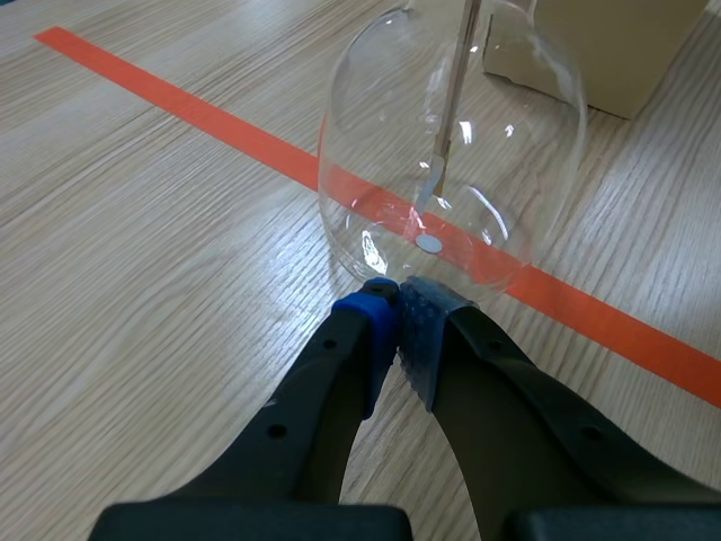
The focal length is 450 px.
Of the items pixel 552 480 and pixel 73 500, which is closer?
pixel 552 480

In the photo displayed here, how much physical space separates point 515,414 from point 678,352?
5.02 inches

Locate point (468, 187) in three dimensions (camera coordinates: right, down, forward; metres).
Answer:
(0.058, -0.051, 0.247)

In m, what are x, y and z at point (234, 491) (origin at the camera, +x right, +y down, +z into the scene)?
(-0.019, 0.032, 0.066)

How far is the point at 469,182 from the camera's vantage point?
9.80 inches

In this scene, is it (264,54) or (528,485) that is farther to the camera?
(264,54)

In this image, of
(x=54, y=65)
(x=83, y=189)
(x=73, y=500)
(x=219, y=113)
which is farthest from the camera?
(x=54, y=65)

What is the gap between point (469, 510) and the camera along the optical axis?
14.3cm

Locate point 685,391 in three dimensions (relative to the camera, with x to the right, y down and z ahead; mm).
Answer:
(121, 42, 165)

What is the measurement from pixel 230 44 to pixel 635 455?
12.51 inches

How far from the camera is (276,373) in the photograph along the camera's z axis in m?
0.167

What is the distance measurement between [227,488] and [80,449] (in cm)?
11.7

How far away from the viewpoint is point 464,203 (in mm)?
240

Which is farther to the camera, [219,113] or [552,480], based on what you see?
[219,113]

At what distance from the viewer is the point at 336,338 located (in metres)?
0.111

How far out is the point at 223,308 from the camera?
0.596 feet

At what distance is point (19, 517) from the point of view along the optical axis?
140mm

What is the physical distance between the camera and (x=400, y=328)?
0.478 ft

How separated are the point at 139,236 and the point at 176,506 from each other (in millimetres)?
176

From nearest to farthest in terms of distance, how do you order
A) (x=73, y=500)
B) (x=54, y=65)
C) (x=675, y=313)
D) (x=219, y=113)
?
(x=73, y=500) → (x=675, y=313) → (x=219, y=113) → (x=54, y=65)

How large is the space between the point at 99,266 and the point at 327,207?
0.344 feet

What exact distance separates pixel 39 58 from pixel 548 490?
0.366 metres

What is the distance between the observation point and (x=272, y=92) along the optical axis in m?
0.263
